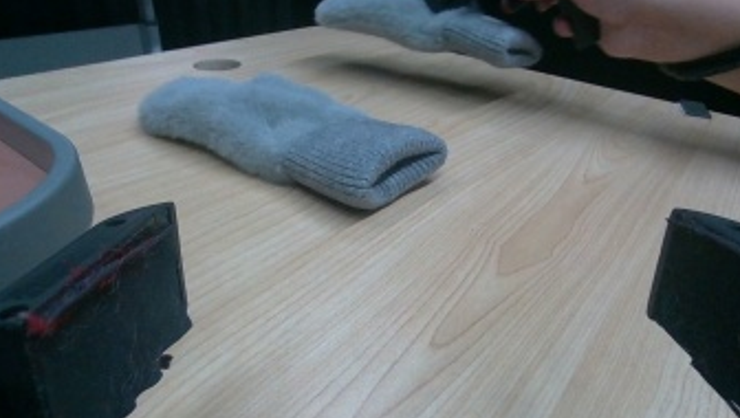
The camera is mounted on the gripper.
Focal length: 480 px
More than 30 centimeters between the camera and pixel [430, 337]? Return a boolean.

False

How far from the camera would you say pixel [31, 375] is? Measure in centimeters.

5 centimeters

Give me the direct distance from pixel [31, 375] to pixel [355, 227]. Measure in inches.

8 inches

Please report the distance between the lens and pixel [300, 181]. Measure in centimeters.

28 centimeters

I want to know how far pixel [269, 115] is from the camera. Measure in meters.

0.31 meters

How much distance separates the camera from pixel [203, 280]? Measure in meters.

0.21 meters

